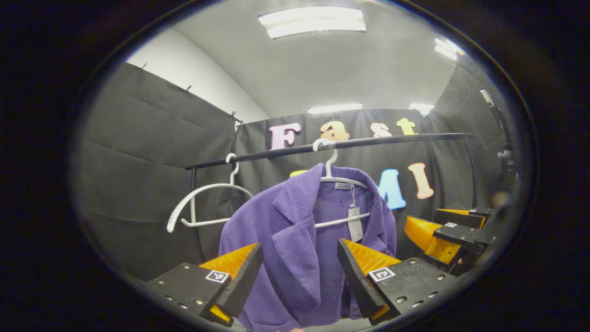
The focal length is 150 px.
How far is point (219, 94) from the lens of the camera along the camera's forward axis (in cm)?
146.1

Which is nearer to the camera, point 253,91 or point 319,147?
point 319,147

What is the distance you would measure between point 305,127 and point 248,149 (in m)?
0.534

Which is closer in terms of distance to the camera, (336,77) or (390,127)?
(390,127)

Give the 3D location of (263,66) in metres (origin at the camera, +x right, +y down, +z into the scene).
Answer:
(-0.459, -1.686, 1.648)

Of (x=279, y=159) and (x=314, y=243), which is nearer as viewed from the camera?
(x=314, y=243)

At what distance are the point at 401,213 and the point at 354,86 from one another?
2.262m

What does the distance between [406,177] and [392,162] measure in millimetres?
143

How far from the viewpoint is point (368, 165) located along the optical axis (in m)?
0.885

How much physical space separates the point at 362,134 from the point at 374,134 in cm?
9.6

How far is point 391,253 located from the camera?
26.4cm

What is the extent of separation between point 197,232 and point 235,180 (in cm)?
73.8

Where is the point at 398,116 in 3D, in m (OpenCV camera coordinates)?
(0.878, -0.487, 0.960)

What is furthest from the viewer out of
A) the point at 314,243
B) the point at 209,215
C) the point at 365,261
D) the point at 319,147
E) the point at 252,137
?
the point at 252,137

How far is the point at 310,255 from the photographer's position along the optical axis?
182mm

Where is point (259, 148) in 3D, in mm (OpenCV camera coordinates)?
(-292, -182, 1198)

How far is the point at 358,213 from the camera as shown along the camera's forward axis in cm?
30.6

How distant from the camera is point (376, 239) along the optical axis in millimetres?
255

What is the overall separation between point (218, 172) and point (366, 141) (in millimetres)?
1084

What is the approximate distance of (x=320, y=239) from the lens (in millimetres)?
269

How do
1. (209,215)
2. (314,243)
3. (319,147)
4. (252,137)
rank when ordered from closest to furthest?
(314,243) → (319,147) → (209,215) → (252,137)

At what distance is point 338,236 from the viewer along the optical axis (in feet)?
0.900

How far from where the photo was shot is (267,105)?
2645 millimetres
